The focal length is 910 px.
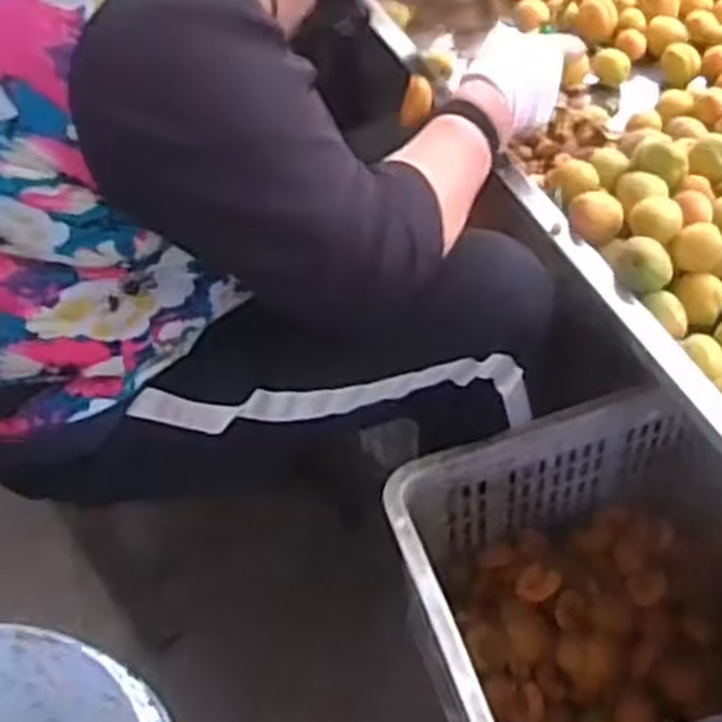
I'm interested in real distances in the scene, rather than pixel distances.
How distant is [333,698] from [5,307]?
21.43 inches

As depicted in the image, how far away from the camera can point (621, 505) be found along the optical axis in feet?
3.432

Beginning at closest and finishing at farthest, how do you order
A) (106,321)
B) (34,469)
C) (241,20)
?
(241,20) → (106,321) → (34,469)

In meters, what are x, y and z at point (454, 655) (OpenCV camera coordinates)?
(0.082, 0.255, 0.768)

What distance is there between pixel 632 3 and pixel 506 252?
53.1cm

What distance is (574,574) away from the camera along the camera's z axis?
969 millimetres

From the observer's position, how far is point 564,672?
2.957 feet

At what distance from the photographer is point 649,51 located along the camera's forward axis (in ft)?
3.625

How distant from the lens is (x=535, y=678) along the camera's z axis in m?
0.918

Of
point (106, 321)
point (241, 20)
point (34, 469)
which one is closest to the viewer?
point (241, 20)

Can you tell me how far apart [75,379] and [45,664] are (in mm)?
236

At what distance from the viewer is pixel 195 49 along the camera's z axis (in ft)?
2.008

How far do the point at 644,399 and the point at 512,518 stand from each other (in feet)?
0.695

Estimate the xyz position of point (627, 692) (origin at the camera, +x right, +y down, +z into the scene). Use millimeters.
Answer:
(277, 345, 895)

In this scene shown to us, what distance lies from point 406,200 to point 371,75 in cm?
77.3

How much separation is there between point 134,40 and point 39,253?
0.167 meters

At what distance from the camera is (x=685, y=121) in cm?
94.8

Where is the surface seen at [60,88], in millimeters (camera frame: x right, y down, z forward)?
(-178, -165, 606)

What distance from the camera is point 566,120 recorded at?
98.8cm

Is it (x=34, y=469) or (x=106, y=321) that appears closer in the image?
(x=106, y=321)

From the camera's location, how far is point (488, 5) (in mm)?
969
